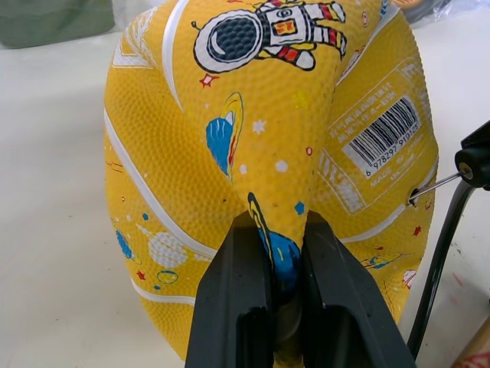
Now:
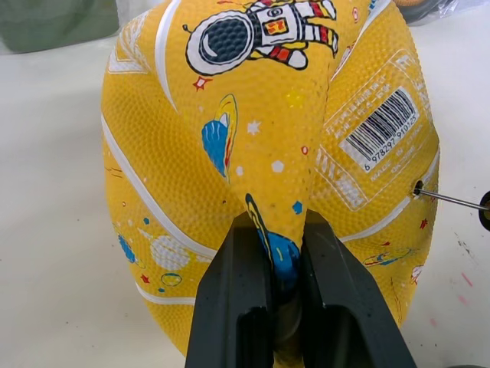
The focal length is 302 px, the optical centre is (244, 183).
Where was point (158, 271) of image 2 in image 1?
[154, 268]
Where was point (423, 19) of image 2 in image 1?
[417, 22]
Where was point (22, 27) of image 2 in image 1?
[16, 22]
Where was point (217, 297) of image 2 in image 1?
on the gripper
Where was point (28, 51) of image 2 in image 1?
[22, 47]
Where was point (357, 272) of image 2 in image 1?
on the gripper
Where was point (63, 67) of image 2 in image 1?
[58, 64]
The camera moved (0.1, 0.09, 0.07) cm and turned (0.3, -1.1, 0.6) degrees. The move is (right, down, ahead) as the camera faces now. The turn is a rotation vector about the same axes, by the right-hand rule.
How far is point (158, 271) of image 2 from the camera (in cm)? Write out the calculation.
In image 1: (154, 268)
Lens distortion: small
Without the rotation = (154, 268) rotated by (-0.3, 1.1, -0.6) degrees = (161, 270)
Disparity in x = 161 − 158 = 3 px, too small to triangulate
Depth by eye ≈ 12.0 cm
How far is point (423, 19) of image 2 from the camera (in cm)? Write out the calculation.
In image 1: (417, 22)
Lens distortion: small
Without the rotation = (417, 22) rotated by (-0.3, 1.1, -0.6) degrees = (423, 20)
Disparity in y = 20 − 19 = 1 px, too small to triangulate
Depth by eye ≈ 39.8 cm
